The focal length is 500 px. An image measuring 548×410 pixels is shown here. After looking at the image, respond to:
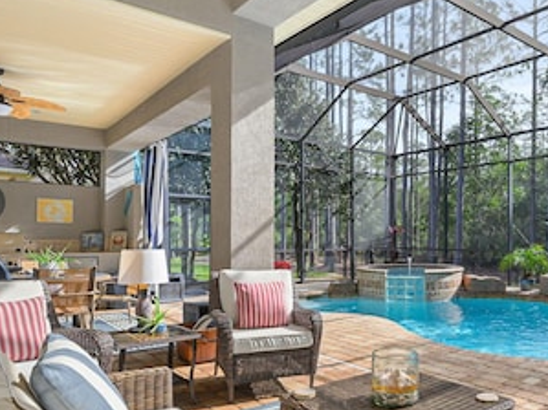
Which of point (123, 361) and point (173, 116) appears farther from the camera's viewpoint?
point (173, 116)

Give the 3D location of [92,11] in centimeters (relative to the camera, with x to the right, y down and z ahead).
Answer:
(-135, -150, 448)

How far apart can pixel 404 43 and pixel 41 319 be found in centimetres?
735

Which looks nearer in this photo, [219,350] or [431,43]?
[219,350]

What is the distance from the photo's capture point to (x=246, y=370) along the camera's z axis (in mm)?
3507

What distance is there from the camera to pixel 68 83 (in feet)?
22.7

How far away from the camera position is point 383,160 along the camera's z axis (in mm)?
12130

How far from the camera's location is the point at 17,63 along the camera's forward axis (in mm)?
6245

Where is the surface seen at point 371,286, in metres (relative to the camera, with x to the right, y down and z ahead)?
(1.99, 1.65, 9.91)

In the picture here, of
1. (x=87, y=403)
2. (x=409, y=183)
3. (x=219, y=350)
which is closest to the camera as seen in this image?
(x=87, y=403)

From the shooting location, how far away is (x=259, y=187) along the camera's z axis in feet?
15.4

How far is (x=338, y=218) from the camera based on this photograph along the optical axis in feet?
38.2

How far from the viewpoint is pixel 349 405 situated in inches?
78.6

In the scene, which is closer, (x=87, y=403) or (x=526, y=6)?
(x=87, y=403)

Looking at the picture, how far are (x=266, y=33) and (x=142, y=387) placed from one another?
3.47 m

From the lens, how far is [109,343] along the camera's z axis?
3.18m

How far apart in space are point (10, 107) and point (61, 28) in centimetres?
155

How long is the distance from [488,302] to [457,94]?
176 inches

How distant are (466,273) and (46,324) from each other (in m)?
8.62

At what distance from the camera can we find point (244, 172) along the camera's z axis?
4655 millimetres

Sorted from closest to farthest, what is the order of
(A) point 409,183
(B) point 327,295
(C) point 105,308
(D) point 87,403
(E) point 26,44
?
(D) point 87,403 → (E) point 26,44 → (C) point 105,308 → (B) point 327,295 → (A) point 409,183

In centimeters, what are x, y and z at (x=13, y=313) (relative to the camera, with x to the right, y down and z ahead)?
(-154, 69, 351)

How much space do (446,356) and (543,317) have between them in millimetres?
3908
